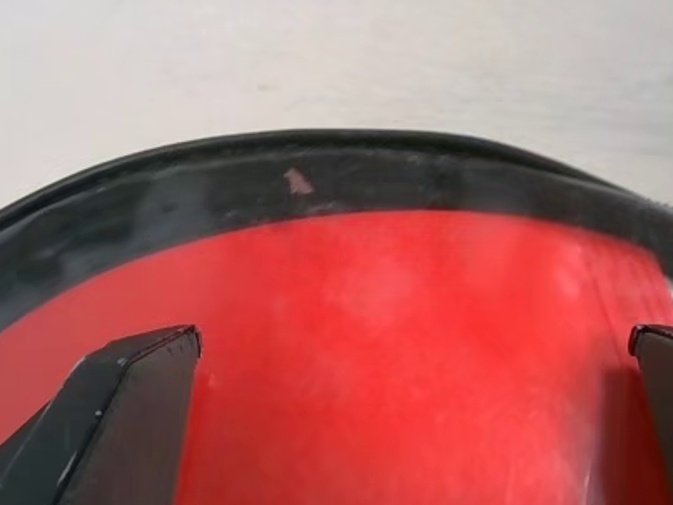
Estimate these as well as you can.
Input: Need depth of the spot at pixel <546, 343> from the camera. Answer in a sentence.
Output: Measured from the camera, the spot at pixel <546, 343> is 0.109 m away.
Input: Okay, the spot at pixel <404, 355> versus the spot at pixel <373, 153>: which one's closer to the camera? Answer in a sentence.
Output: Comparing how far the spot at pixel <404, 355> and the spot at pixel <373, 153> are from the camera, the nearer is the spot at pixel <404, 355>.
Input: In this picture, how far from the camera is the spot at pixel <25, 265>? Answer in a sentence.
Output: From the lens, the spot at pixel <25, 265> is about 0.126 m away.
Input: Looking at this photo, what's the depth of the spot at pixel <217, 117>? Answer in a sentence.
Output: The spot at pixel <217, 117> lies at roughly 0.192 m from the camera.
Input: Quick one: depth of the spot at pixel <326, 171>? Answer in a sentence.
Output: The spot at pixel <326, 171> is at a depth of 0.137 m.
